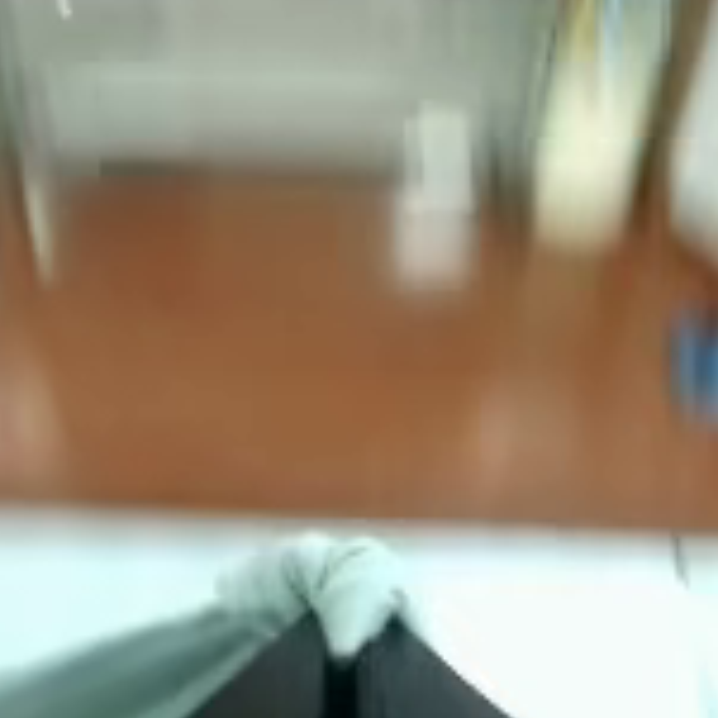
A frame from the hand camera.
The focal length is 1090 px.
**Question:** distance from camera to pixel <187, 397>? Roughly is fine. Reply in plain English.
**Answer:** The camera depth at pixel <187, 397> is 39 inches.

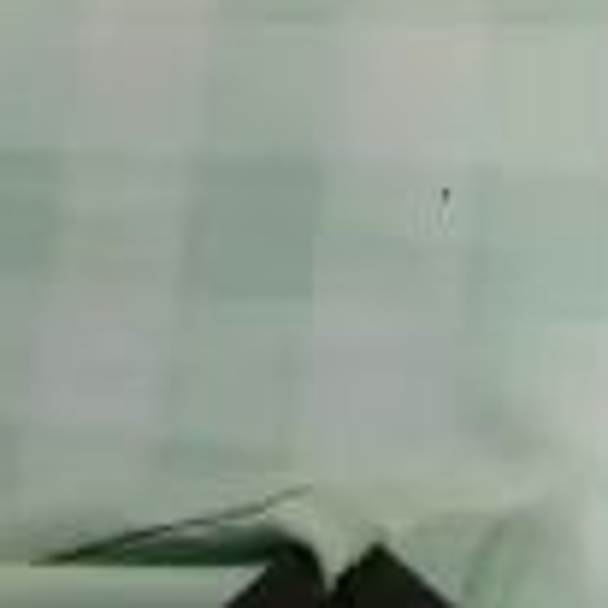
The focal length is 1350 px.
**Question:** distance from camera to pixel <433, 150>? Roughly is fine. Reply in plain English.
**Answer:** The camera depth at pixel <433, 150> is 14 inches.

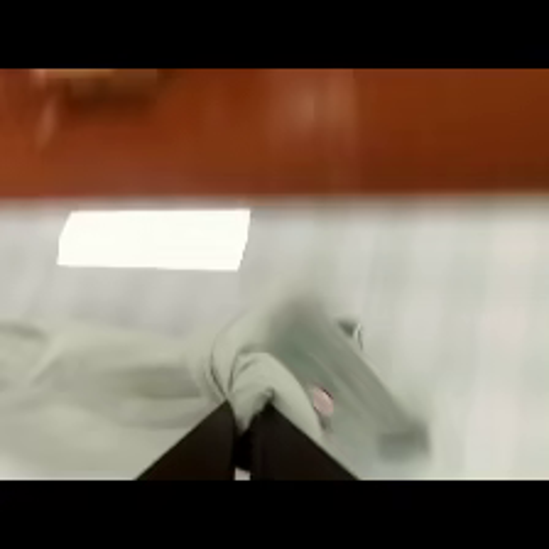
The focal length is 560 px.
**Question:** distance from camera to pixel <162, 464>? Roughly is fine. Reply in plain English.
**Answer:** The camera depth at pixel <162, 464> is 5 inches.

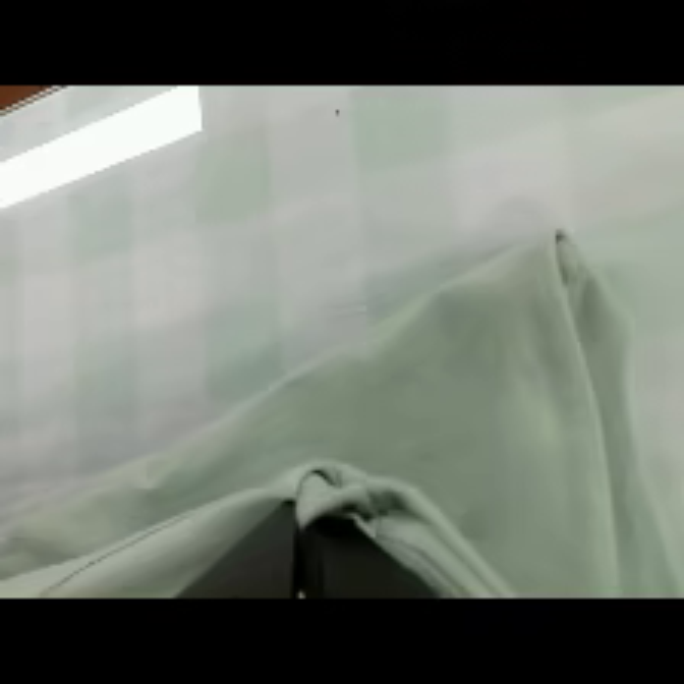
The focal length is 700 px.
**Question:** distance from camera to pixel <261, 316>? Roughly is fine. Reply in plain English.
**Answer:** The camera depth at pixel <261, 316> is 12 inches.

